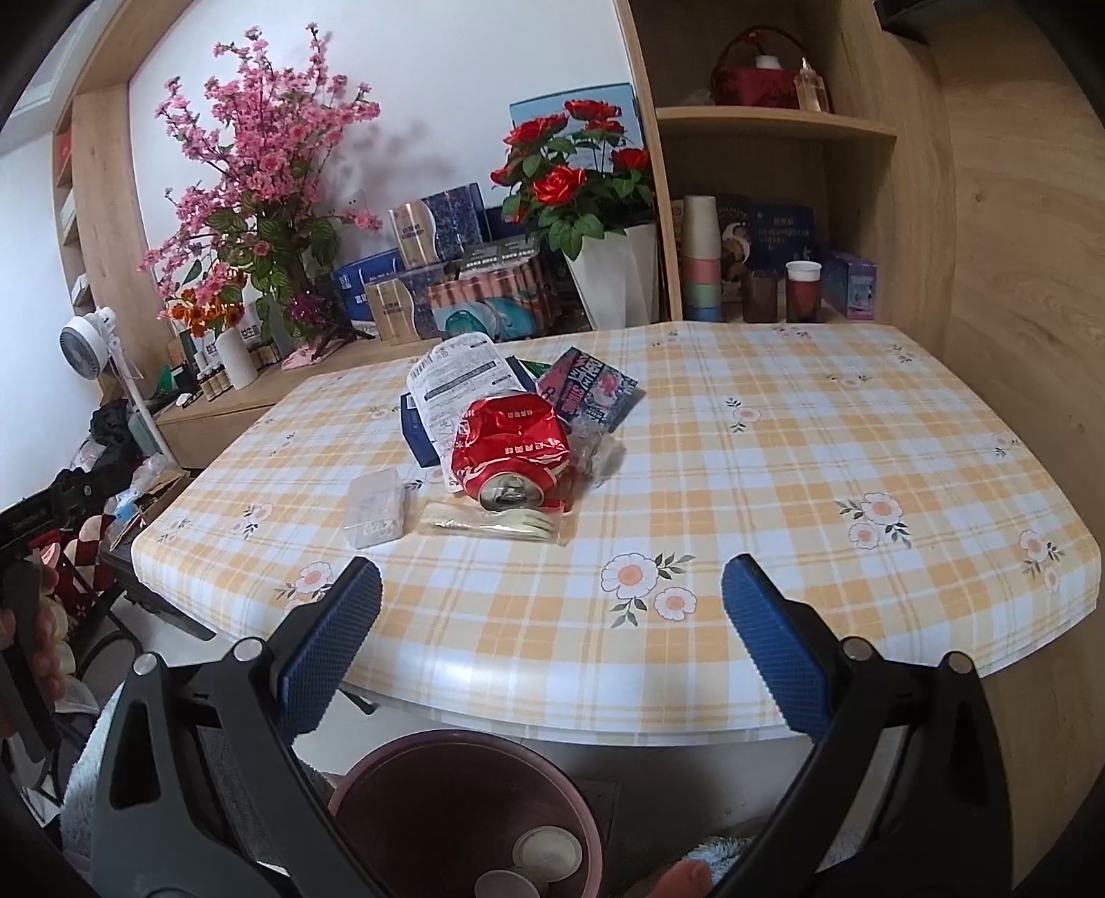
Prompt: How wide does the hand have to open to take the crushed red can? Answer in a sentence.
Response: I'd put it at 10 centimetres.

Prompt: Tell me the distance from the viewpoint to the crushed red can. Tell me briefly.
Response: About 35 centimetres.

